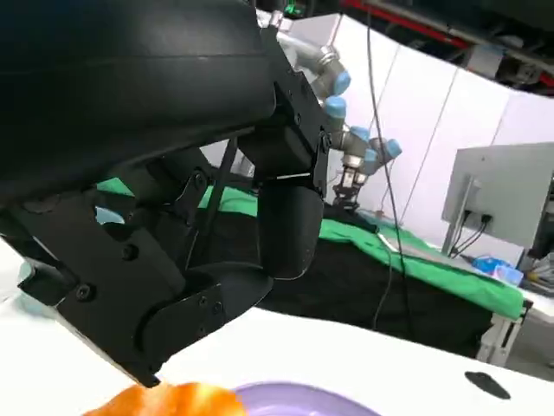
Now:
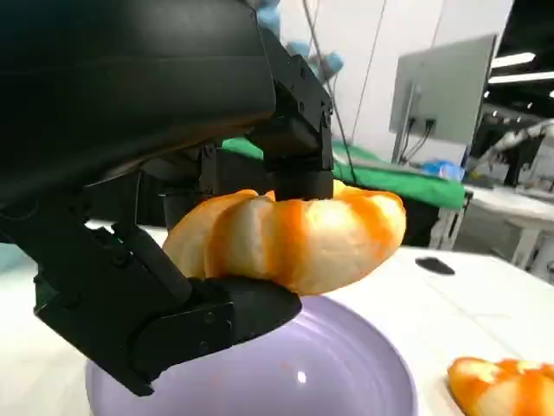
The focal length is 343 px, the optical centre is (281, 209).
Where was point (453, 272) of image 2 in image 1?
[507, 396]
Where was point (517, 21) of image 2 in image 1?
out of view
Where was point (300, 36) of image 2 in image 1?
[363, 122]
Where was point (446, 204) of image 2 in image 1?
[501, 310]
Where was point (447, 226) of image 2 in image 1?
[501, 334]
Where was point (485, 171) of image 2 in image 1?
[545, 273]
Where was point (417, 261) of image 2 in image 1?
[467, 374]
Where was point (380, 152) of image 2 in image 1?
[430, 239]
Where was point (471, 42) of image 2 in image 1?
[536, 146]
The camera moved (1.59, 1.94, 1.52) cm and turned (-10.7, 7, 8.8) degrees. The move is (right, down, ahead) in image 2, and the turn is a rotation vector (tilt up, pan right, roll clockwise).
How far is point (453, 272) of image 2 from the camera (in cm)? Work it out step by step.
Match in image 1: (507, 396)
Lens distortion: small
With the camera's turn undone = (507, 396) rotated by (10.7, -7, -8.8) degrees = (456, 283)
Parallax in y = 283 − 272 = 11 px
Pixels from centre = 283 − 209 = 74 px
Depth = (focal length × move down − pixels from centre × move ahead) / parallax = (343 × 1.94 − 74 × 1.52) / 11 = (665.42 − 112.48) / 11 = 552.94 / 11 = 50.3 cm
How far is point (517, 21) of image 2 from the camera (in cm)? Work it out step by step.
Match in image 1: out of view, so can't triangulate
Depth ≈ 386.3 cm
